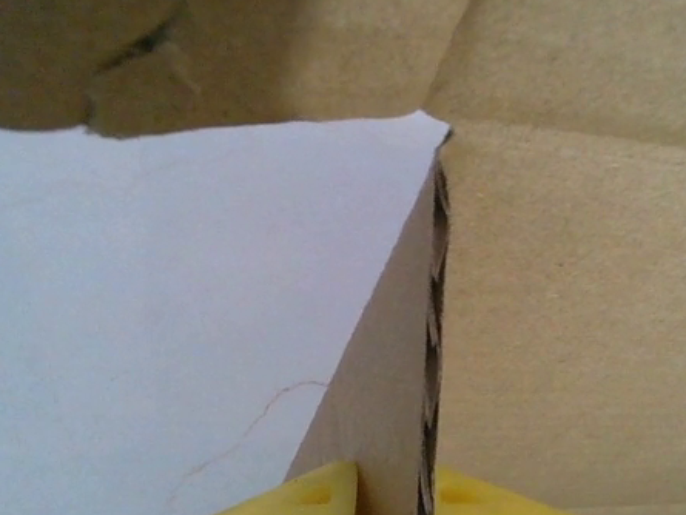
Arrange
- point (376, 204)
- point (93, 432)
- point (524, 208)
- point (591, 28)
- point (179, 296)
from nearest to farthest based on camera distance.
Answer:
point (591, 28)
point (524, 208)
point (93, 432)
point (179, 296)
point (376, 204)

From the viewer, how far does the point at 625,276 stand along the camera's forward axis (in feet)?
0.34

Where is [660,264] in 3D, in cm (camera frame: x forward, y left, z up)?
(10.4, -5.6, -0.1)

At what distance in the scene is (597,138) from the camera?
78 mm

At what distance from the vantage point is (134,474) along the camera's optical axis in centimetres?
23.4

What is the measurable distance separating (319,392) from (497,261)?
190 millimetres

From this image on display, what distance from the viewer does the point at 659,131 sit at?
0.258 feet

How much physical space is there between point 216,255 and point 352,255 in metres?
0.07

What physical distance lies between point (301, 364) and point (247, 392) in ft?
0.09

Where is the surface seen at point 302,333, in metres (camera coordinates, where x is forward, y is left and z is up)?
(0.289, 0.019, -0.036)

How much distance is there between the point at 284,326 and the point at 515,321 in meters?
0.19

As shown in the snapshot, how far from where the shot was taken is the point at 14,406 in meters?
0.24

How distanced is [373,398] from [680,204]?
5.7 cm

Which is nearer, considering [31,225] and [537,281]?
[537,281]

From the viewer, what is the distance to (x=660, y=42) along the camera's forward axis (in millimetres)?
67

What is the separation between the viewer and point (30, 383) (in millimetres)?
246

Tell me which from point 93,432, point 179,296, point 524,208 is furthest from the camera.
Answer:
point 179,296

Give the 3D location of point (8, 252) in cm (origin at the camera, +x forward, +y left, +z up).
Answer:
(28.0, 15.0, 0.2)

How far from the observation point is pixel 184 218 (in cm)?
31.5

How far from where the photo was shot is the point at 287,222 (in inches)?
12.97

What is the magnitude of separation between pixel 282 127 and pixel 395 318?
31.0 centimetres

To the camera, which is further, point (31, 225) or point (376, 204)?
point (376, 204)

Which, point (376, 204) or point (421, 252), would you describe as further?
point (376, 204)
